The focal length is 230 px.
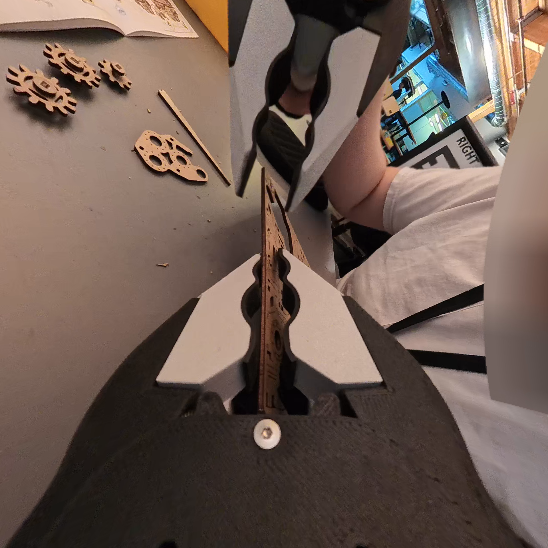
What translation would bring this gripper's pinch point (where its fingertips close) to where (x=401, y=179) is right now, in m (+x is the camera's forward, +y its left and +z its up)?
(0.201, -0.197, 0.132)

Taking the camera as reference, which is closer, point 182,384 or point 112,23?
point 182,384

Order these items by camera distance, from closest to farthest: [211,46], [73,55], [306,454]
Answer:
[306,454] → [73,55] → [211,46]

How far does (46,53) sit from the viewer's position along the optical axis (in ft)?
0.479

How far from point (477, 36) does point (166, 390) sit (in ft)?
23.596

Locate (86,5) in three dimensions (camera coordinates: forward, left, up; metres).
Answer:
(0.178, 0.145, 0.208)

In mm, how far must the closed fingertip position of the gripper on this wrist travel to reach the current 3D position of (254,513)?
126

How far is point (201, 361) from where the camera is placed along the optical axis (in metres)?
0.070

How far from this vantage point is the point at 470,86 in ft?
15.668

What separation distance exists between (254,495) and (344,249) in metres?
2.286

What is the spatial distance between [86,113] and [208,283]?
14.6 cm

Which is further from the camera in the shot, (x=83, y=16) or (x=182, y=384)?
(x=83, y=16)

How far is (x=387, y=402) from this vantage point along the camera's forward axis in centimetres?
5.9

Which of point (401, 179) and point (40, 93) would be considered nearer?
point (40, 93)

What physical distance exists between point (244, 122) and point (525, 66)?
7.021 meters

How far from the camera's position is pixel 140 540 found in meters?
0.038

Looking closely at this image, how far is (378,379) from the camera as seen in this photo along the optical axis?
0.212ft

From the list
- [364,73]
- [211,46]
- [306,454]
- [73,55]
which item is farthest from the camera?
[211,46]

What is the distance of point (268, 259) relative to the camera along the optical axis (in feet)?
0.421

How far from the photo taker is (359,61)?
0.411 feet

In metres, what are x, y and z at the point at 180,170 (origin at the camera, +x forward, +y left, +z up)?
(0.203, 0.083, 0.092)

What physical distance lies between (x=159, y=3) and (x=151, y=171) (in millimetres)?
266

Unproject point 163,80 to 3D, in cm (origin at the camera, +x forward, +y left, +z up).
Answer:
(23.4, 11.2, 19.6)

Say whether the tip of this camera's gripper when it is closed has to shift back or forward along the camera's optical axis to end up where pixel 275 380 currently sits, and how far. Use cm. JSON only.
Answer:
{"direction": "back", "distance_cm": 5.4}

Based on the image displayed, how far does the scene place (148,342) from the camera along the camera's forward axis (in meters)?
0.076

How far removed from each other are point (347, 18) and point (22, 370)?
0.233 m

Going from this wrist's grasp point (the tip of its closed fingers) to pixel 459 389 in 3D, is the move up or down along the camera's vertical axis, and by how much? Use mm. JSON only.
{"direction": "down", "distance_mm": 125}
